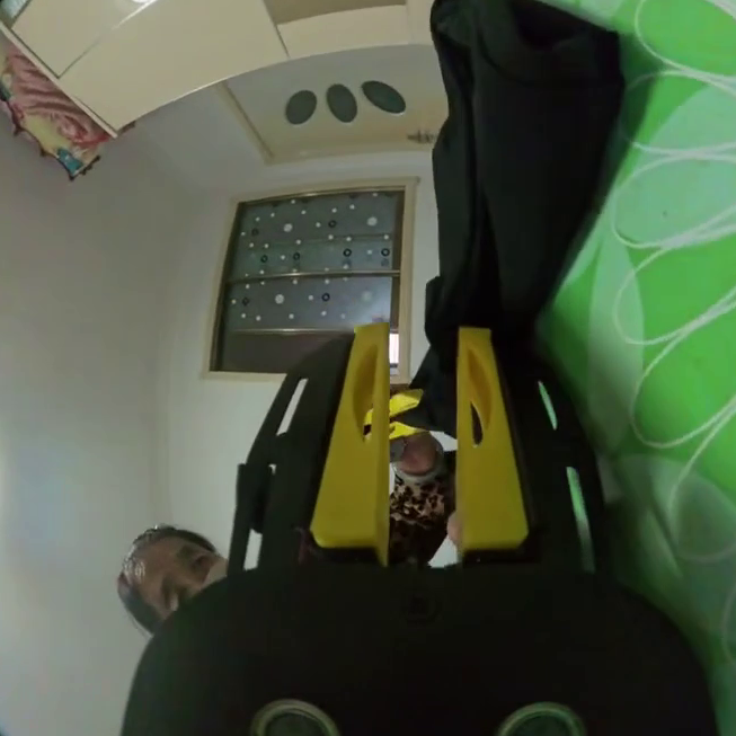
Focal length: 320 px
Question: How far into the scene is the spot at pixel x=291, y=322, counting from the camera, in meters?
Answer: Approx. 2.295 meters.

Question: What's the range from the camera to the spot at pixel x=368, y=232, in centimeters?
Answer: Approx. 219.9 centimeters.

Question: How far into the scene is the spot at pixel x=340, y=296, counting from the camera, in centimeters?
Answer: Approx. 222.9 centimeters.

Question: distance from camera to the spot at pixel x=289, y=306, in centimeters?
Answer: Approx. 230.6 centimeters.

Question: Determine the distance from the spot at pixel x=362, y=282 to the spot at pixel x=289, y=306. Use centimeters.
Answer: Approx. 56.9 centimeters.

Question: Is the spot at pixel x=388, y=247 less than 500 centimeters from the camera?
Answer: Yes.

